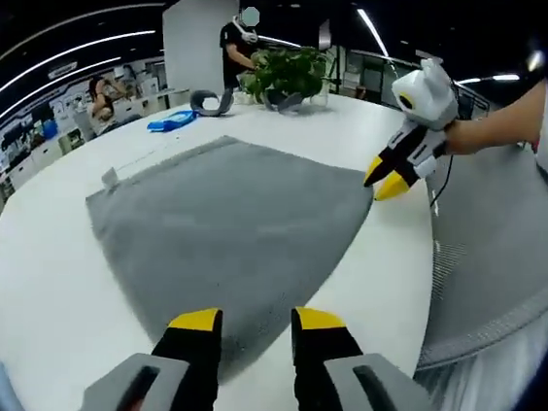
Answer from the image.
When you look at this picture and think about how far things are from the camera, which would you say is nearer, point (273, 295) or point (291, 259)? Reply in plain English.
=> Point (273, 295), it seems.
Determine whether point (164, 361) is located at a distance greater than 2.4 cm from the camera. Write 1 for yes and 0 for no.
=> 1
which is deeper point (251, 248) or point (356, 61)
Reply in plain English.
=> Point (356, 61) is farther.
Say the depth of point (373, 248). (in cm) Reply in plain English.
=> Point (373, 248) sits about 20.7 cm away.
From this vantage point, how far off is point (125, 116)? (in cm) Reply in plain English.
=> 194.9 cm from the camera.
